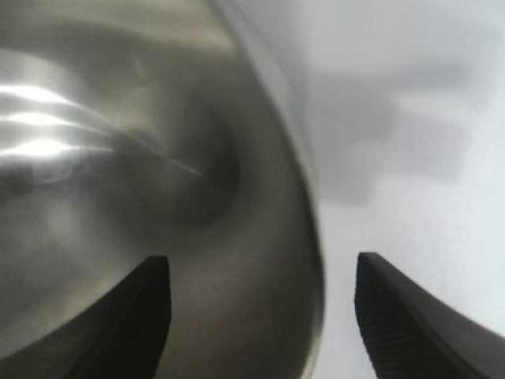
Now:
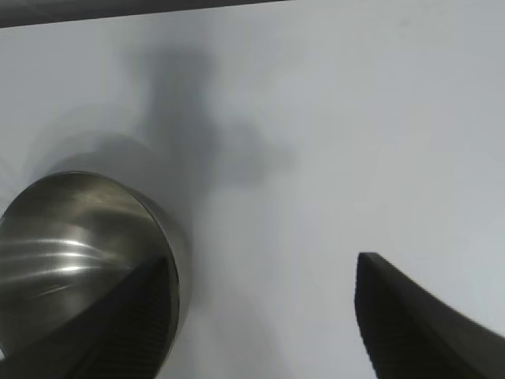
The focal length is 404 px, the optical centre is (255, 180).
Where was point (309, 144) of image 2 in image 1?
out of view
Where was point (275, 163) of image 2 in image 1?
out of view
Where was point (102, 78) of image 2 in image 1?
out of view
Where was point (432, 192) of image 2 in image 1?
out of view
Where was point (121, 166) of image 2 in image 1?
out of view
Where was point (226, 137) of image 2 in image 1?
out of view
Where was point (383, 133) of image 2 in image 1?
out of view
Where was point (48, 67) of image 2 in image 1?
out of view
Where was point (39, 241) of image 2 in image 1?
out of view
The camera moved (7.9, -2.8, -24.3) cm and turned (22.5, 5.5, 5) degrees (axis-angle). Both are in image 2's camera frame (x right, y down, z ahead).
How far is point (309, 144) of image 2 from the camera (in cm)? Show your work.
Match in image 1: out of view, so can't triangulate
Estimated depth ≈ 42.1 cm
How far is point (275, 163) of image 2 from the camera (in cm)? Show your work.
Match in image 1: out of view, so can't triangulate
Estimated depth ≈ 42.8 cm
